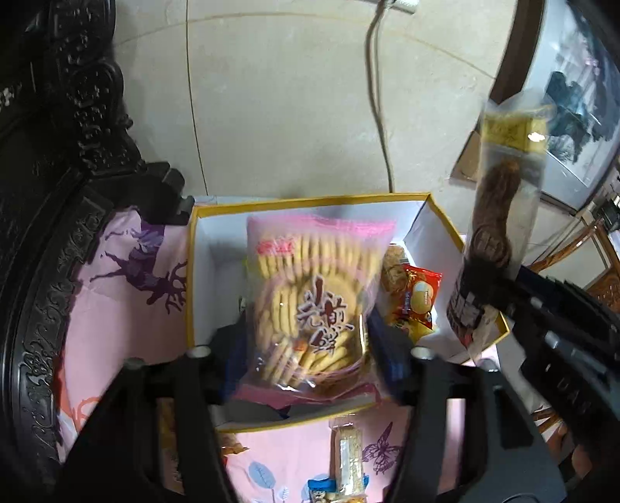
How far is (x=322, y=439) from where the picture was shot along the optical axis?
21.4 centimetres

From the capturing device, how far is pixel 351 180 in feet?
1.38

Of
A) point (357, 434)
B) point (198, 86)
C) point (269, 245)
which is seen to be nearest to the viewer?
point (269, 245)

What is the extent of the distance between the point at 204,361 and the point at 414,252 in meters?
0.37

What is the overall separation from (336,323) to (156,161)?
1.436 ft

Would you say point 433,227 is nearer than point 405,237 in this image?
Yes

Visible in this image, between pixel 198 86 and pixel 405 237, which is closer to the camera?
pixel 198 86

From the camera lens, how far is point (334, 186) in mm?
431

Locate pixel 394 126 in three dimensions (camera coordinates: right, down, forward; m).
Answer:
(0.136, -0.192, 0.329)

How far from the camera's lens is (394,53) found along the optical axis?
23.1cm

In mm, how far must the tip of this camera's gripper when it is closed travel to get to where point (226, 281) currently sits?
225

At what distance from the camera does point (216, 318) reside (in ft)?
0.91

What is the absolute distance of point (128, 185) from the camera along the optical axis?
0.29 metres

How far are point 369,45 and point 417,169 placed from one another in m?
0.24

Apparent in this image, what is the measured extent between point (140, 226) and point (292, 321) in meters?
0.41

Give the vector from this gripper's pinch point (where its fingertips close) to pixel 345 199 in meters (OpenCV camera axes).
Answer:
(0.045, -0.093, 0.157)

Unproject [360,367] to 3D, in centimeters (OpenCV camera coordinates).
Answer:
(2.2, 5.1, 9.0)

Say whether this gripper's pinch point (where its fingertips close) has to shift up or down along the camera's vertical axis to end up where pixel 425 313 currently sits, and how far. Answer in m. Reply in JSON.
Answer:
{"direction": "down", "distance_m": 0.054}

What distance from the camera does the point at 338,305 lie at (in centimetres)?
9.8

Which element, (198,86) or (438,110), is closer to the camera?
(198,86)

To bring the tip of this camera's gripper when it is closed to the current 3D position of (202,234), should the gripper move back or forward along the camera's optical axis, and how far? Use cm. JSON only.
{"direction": "forward", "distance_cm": 13.3}

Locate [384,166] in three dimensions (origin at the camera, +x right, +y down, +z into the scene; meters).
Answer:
(0.136, -0.143, 0.396)

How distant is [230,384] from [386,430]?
0.27m

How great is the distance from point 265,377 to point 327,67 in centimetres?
34.5

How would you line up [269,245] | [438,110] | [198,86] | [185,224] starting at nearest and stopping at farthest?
[269,245] → [198,86] → [438,110] → [185,224]

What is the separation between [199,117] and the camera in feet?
1.00

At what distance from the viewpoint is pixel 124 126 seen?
22.0 cm
